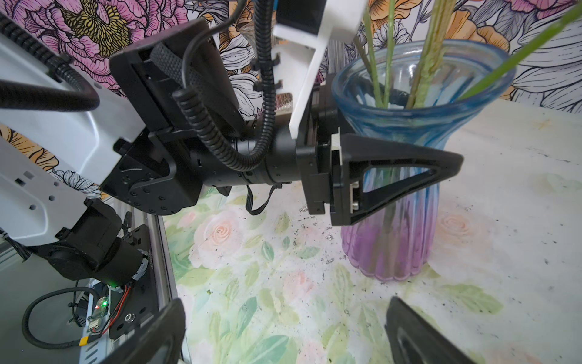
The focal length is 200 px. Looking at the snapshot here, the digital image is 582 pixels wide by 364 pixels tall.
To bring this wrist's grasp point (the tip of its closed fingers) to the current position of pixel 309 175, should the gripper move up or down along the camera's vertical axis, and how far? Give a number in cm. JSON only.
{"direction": "up", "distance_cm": 6.1}

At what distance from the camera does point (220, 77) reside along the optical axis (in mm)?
144

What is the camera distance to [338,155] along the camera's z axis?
0.138 m

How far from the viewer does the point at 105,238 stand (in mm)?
279

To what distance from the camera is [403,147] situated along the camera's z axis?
119 millimetres

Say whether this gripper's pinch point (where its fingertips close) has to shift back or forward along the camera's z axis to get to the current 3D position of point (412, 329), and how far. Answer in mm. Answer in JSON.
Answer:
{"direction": "back", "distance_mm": 21}

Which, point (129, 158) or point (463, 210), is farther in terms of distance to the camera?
point (463, 210)

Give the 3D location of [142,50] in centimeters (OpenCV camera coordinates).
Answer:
(-8.1, -7.5, 11.5)

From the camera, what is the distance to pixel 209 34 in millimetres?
131

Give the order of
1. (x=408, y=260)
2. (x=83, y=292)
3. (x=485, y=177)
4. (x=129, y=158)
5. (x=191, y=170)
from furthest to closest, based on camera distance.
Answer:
(x=83, y=292)
(x=485, y=177)
(x=408, y=260)
(x=191, y=170)
(x=129, y=158)

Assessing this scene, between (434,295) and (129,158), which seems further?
(434,295)

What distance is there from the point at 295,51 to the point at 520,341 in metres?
0.319

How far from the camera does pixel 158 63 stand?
0.111 meters

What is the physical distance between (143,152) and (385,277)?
0.284 metres

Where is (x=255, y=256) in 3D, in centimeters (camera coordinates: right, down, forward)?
(-4.9, 9.7, 33.2)

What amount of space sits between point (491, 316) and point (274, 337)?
0.240 meters

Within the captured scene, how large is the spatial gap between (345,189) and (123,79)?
0.150 metres

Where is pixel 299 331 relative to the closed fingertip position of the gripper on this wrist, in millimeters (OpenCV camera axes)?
(19, 108, 156)

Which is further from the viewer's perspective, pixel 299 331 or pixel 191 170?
pixel 299 331

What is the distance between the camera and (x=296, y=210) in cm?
36.9

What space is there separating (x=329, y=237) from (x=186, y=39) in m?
0.280

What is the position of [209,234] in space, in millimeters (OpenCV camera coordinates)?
(-145, 73, 388)

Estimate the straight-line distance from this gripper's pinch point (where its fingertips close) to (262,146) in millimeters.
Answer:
92

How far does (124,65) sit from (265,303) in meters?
0.275

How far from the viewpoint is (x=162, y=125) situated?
0.458ft

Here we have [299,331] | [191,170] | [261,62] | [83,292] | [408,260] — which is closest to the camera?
[261,62]

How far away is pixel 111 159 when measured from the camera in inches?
5.97
